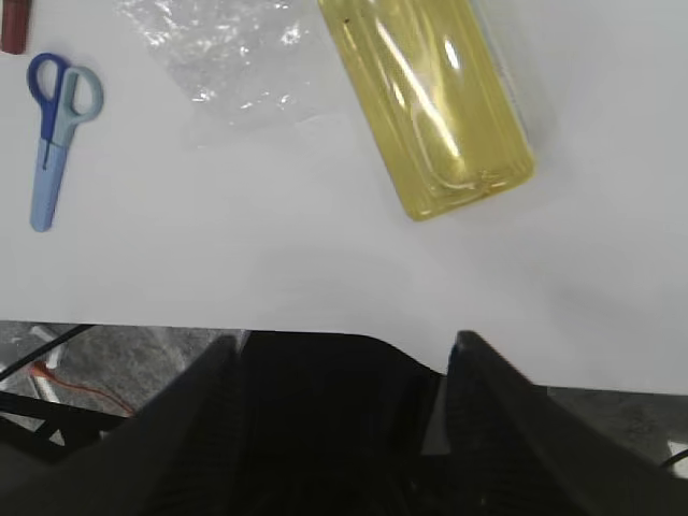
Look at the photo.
<question>Project the centers of the yellow bottle at (416,58) and the blue scissors onto the image's horizontal axis. Which end of the resulting interval, right or left, comes from the blue scissors?</question>
<answer>left</answer>
<question>Would light from a torch held at the yellow bottle at (416,58) have to travel left or right across the picture to reach the blue scissors?</question>
<answer>left</answer>
<question>To bring the camera into contact with one of the blue scissors or the yellow bottle at (416,58), which needs more travel?</question>
<answer>the blue scissors</answer>
